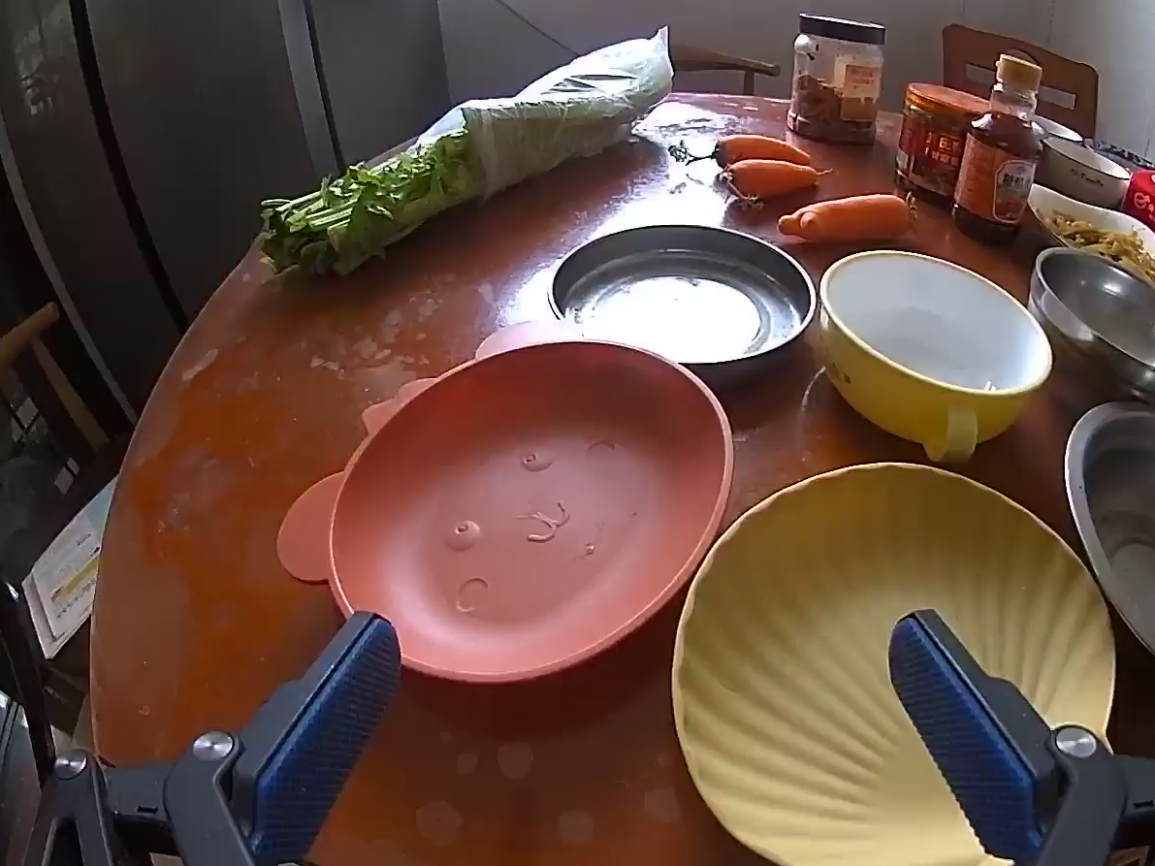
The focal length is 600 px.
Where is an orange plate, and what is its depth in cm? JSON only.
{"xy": [538, 496], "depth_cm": 22.8}
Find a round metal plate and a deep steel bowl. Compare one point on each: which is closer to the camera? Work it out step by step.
Round metal plate: pixel (711, 299), depth ≈ 32.5 cm
Deep steel bowl: pixel (1109, 325), depth ≈ 25.8 cm
Depths: 25.8 < 32.5
Closer to the camera: deep steel bowl
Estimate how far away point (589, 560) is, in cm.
20.7
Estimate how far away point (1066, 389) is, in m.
0.243
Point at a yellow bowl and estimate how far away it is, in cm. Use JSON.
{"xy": [937, 356], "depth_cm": 28.4}
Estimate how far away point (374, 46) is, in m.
0.838
